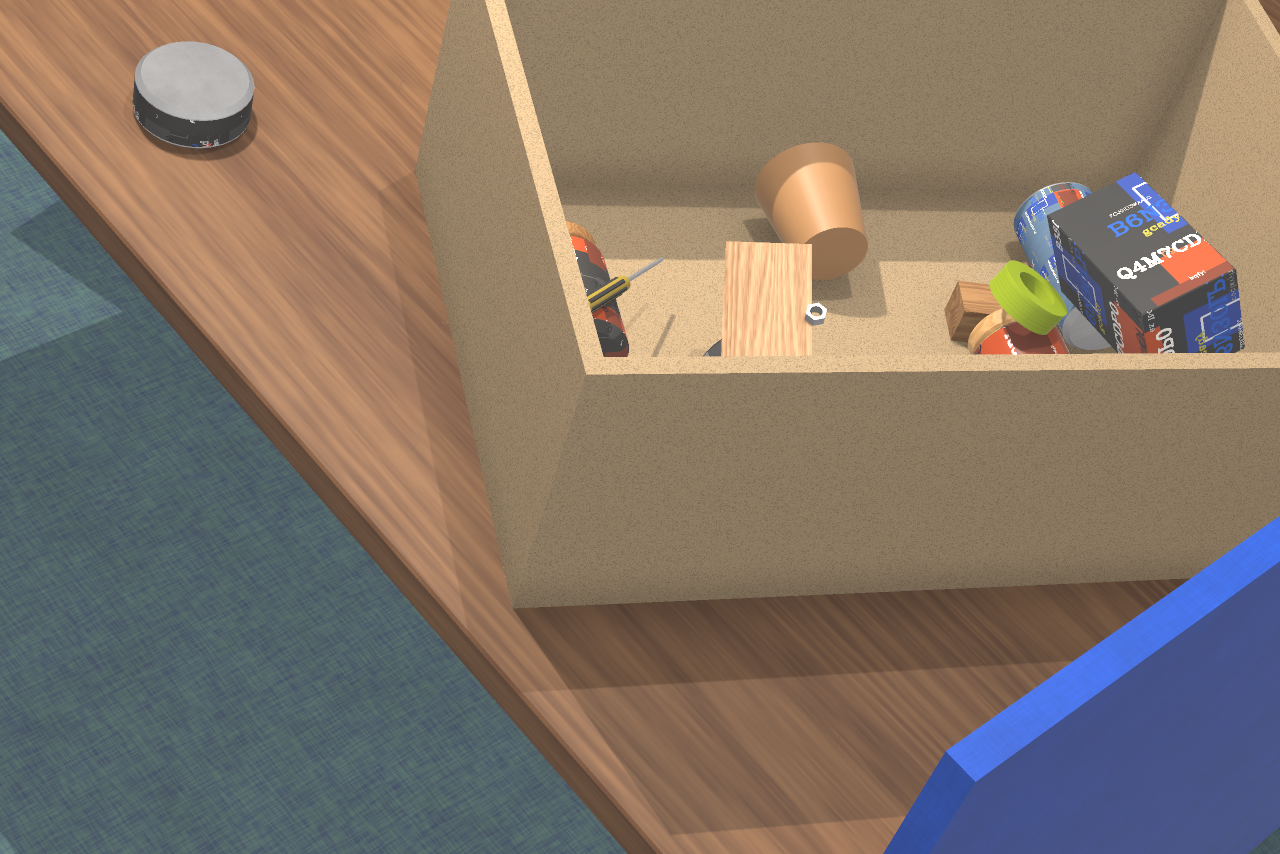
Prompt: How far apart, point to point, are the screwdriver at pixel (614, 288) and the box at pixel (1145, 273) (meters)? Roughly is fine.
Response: 0.4 metres.

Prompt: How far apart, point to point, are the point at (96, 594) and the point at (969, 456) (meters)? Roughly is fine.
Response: 1.1 metres.

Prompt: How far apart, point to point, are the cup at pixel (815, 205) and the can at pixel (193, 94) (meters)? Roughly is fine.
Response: 0.5 metres.

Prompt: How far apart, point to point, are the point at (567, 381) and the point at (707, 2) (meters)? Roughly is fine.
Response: 0.4 metres.

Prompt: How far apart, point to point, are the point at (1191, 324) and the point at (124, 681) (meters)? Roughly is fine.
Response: 1.1 metres.

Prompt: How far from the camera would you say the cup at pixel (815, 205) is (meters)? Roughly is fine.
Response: 1.6 metres.

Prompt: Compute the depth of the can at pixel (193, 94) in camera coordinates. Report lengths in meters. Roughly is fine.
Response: 1.6 metres.

